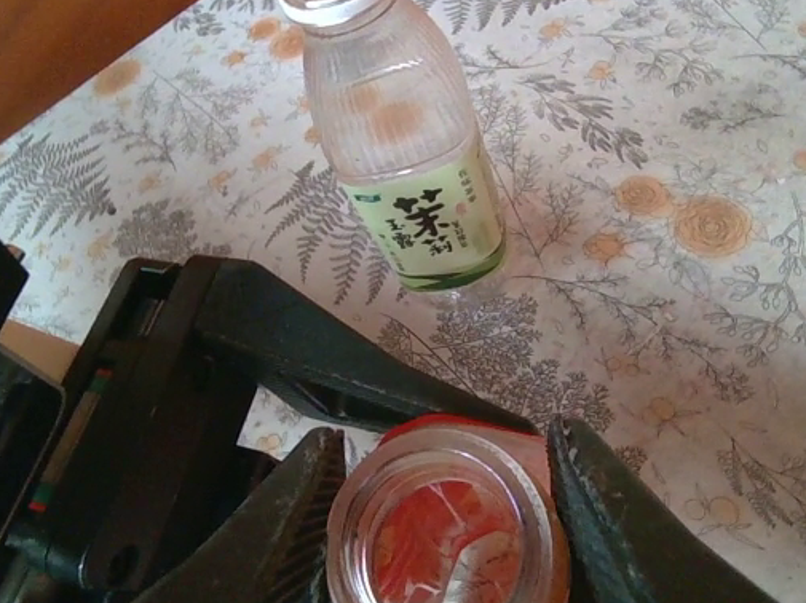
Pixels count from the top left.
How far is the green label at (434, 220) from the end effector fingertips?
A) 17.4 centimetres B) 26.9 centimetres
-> A)
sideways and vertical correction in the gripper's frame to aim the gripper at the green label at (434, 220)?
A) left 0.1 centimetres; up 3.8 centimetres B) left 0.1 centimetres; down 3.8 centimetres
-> B)
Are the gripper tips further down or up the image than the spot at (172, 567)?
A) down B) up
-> B)
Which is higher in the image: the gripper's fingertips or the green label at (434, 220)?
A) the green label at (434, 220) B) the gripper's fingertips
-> A)
